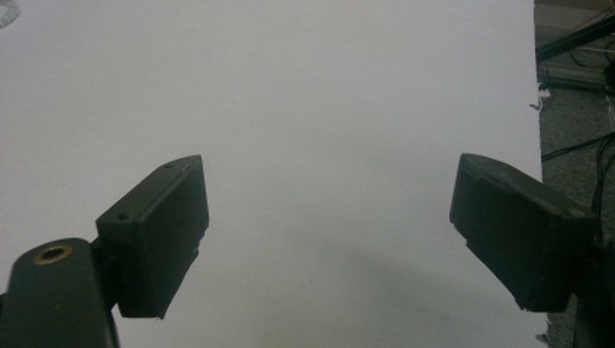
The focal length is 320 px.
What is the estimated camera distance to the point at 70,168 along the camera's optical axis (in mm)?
181

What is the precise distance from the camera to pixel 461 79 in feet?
0.68

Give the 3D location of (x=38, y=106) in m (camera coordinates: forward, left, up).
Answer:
(0.210, 0.180, 0.045)

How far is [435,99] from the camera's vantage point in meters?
0.20

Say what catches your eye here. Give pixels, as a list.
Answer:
- bead bracelet [5, 13]

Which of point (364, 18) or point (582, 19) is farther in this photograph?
point (582, 19)

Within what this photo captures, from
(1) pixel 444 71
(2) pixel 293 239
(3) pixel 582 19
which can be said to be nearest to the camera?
(2) pixel 293 239

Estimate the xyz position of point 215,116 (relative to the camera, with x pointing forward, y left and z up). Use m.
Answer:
(0.199, 0.058, 0.036)

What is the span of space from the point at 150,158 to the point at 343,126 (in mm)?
116

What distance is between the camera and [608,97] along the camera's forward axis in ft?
4.08

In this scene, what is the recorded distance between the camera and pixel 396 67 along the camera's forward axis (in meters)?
0.22

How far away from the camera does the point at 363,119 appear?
0.636 ft

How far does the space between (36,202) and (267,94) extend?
0.14 metres

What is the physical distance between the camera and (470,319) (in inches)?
5.32

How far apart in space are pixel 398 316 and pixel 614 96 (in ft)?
5.12

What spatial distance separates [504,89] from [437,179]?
0.09 meters

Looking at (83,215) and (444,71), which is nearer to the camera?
(83,215)

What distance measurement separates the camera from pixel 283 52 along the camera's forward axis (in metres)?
0.23
